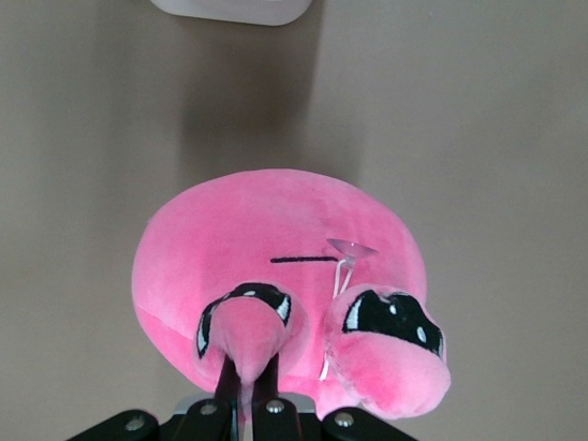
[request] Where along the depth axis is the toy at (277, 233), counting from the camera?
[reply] Maybe 0.234 meters.
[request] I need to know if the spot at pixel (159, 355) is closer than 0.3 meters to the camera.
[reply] No.
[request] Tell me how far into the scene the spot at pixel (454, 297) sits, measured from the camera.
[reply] Somewhere near 0.504 meters.
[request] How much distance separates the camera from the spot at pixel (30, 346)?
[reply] The spot at pixel (30, 346) sits about 0.509 meters away.
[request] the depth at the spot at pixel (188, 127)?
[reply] 0.488 meters from the camera.
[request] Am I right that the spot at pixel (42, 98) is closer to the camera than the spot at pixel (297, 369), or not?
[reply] No.
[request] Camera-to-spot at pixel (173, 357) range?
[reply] The spot at pixel (173, 357) sits about 0.218 meters away.
